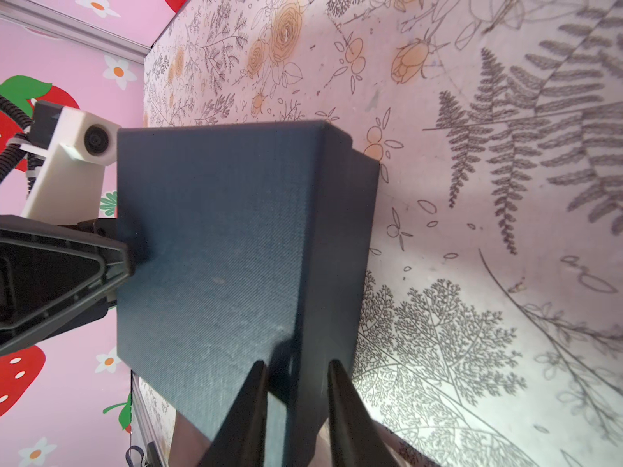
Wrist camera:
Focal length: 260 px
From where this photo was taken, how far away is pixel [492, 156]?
11.0 centimetres

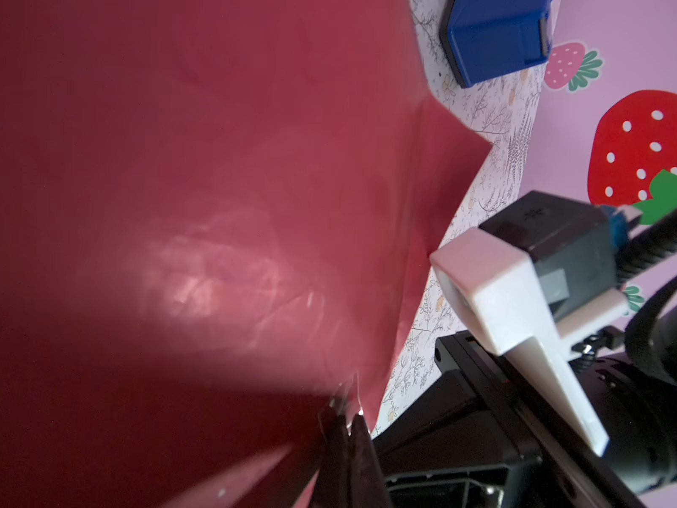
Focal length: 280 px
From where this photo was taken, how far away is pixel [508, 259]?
8.2 centimetres

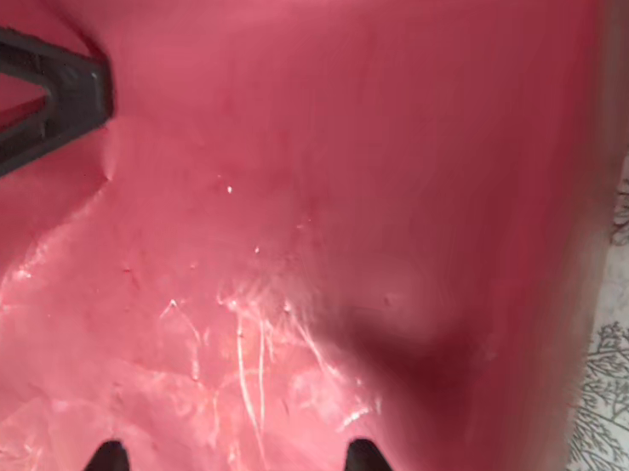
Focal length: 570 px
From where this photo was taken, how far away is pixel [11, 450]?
16.2 centimetres

